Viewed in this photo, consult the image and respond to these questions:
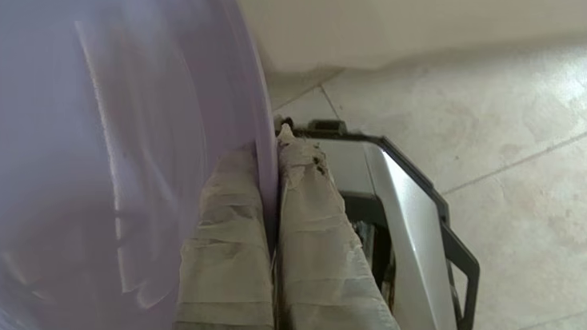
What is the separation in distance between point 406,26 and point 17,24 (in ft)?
1.691

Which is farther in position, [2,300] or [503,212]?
[503,212]

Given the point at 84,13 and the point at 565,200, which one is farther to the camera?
the point at 565,200

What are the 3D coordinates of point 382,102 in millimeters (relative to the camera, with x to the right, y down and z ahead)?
(182, -130, 1121)

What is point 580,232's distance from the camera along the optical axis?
41.90 inches

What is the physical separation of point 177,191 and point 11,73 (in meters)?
0.074

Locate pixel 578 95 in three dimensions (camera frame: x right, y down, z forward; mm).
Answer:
(517, -126, 1020)

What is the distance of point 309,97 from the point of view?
116.3 cm

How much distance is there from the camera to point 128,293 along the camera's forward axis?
0.587ft

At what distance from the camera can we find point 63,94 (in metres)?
0.173

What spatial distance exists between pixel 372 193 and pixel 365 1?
0.385 meters

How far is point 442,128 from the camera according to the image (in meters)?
1.098

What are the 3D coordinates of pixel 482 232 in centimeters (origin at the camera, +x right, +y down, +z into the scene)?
(38.4, 14.2, 111.6)

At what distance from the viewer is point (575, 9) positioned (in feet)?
1.983

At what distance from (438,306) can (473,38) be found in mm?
500

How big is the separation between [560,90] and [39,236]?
3.404 feet

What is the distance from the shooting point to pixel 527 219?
1086mm

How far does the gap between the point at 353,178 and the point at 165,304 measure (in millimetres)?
759

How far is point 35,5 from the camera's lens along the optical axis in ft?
0.533

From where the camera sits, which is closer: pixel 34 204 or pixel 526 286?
pixel 34 204

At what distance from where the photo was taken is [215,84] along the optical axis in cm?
14.9
